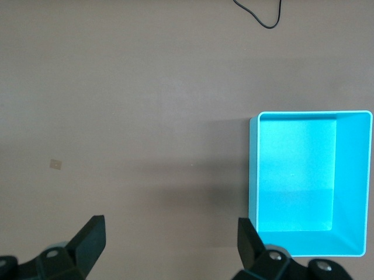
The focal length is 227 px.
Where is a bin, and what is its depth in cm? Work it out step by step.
Position in the image: (351, 181)
Endpoints: (309, 256), (310, 112)
Size in pixels = √((310 − 309)² + (256 − 112)²) = 144 px
Actual size ≈ 33.0 cm
Depth = focal length × actual size / size in pixels = 227 × 33.0 / 144 = 52.0 cm
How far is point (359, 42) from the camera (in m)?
0.557
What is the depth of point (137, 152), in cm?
58.1
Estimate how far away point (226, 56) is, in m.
0.562
